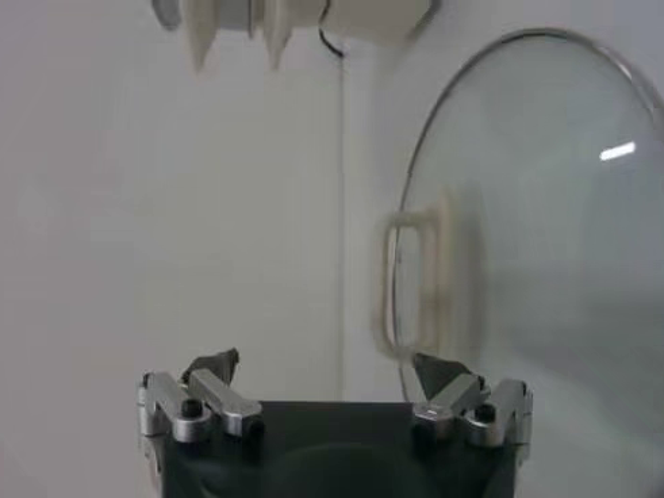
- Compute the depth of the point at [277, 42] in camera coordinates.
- 31.6 centimetres.
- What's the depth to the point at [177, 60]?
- 59.3 centimetres.
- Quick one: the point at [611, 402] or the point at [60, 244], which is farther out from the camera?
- The point at [60, 244].
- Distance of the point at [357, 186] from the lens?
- 55.5 centimetres.
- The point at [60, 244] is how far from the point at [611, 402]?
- 58.9 centimetres.
